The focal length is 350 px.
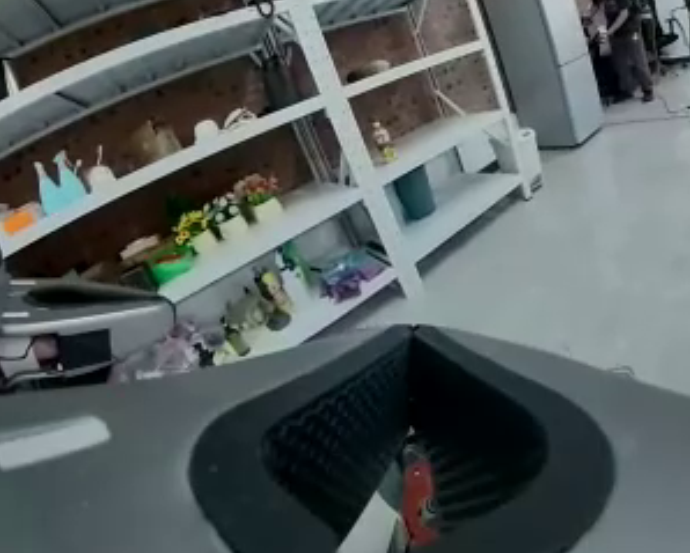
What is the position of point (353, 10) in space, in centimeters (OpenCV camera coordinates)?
(-1.3, -143.7, 156.7)

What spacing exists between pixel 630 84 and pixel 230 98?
3.513 metres

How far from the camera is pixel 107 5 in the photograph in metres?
1.254

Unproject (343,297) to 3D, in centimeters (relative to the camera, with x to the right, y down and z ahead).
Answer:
(-0.6, 9.2, 159.7)

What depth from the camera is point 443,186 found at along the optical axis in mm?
2171

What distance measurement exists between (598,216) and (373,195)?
1125mm

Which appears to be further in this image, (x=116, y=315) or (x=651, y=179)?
(x=651, y=179)

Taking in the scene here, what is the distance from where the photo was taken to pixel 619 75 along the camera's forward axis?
7.528ft

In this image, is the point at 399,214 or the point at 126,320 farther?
the point at 399,214

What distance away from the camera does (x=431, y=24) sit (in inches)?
77.99

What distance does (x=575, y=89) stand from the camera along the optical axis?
192.3 centimetres

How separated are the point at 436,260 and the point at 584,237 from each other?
766 mm

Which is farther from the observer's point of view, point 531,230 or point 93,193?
point 531,230

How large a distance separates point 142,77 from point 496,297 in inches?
70.73

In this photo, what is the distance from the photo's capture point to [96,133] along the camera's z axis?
1.529 metres

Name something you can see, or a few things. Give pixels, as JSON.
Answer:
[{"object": "vacuum", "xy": [413, 491]}]

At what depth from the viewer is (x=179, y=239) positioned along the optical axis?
4.829 feet

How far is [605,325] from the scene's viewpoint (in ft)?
3.276
